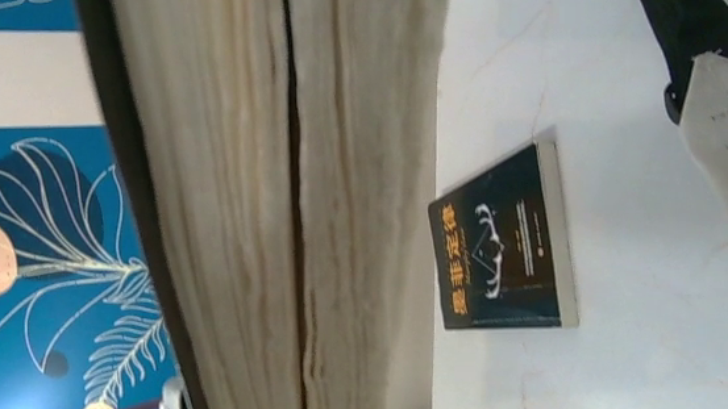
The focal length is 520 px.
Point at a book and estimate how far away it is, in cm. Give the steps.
Location: (498, 224)
Endpoints: (490, 167), (511, 326)
Span in pixels = sqrt((511 - 490)^2 + (326 - 167)^2) = 160 px
Physical span ≈ 14.5 cm
Distance from the camera = focal length * physical span / span in pixels = 520 * 14.5 / 160 = 47.1 cm
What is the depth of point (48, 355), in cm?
65.9
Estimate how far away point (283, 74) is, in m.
0.049
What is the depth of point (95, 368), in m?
0.670
